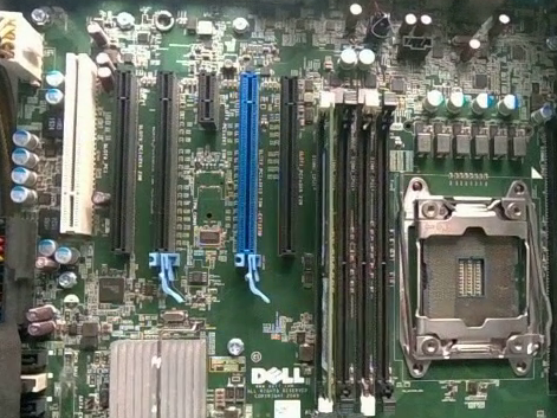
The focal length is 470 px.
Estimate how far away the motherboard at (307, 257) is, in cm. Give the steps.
Actual span ~ 26.5 cm
Endpoints: (37, 263), (552, 253)
Apparent span = sqrt((552 - 37)**2 + (263 - 253)**2) = 515 px
Depth = focal length * actual span / apparent span = 470 * 26.5 / 515 = 24.2 cm
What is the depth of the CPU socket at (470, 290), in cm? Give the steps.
Actual span ~ 8.4 cm
Endpoints: (468, 198), (472, 357)
Apparent span = sqrt((472 - 468)**2 + (357 - 198)**2) = 159 px
Depth = focal length * actual span / apparent span = 470 * 8.4 / 159 = 24.8 cm
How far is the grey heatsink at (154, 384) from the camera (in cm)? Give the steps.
Actual span ~ 4.5 cm
Endpoints: (110, 384), (206, 384)
Apparent span = 206 - 110 = 96 px
Depth = focal length * actual span / apparent span = 470 * 4.5 / 96 = 22.0 cm
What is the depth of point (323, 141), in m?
0.242
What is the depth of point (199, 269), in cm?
23.9
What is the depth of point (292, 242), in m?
0.238
